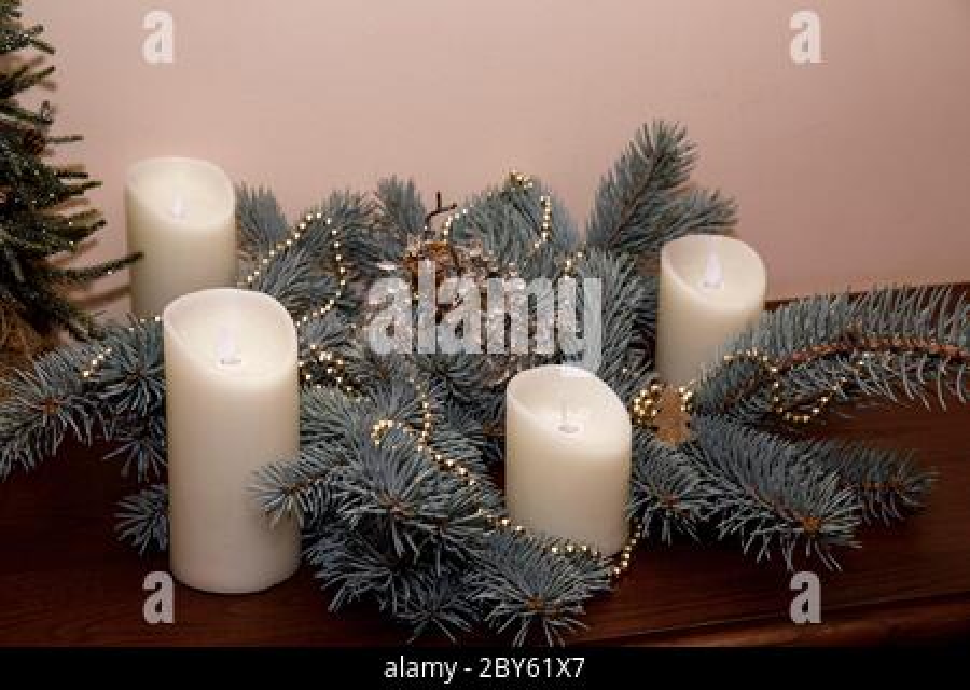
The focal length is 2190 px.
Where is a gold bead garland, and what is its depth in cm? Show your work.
Location: (475, 481)
Opposite edges: (382, 419), (624, 572)
Apparent span = √((624 − 382)² + (572 − 419)²) = 286 px
Actual span ≈ 16.5 cm
Depth = focal length × actual span ÷ apparent span = 2190 × 16.5 ÷ 286 = 126.3 cm
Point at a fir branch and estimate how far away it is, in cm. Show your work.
Location: (772, 494)
Opposite edges: (693, 425), (850, 546)
Apparent span = √((850 − 693)² + (546 − 425)²) = 198 px
Actual span ≈ 11.7 cm
Depth = focal length × actual span ÷ apparent span = 2190 × 11.7 ÷ 198 = 129.4 cm
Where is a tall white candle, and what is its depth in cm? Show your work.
Location: (229, 436)
Opposite edges: (229, 290), (229, 591)
Apparent span = 591 − 290 = 301 px
Actual span ≈ 17.2 cm
Depth = focal length × actual span ÷ apparent span = 2190 × 17.2 ÷ 301 = 125.1 cm
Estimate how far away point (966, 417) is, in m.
1.480
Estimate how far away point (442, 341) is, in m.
1.350
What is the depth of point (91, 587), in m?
1.261
